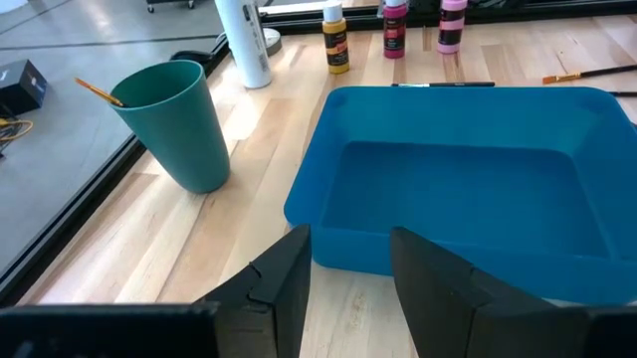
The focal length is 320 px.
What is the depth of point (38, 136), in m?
2.216
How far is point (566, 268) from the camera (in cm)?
19.2
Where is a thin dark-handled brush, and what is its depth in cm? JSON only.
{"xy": [567, 78], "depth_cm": 41.1}
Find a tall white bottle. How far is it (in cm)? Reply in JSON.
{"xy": [244, 21], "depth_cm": 43.4}
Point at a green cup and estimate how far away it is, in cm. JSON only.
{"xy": [169, 114], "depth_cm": 27.7}
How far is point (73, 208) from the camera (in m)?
0.349
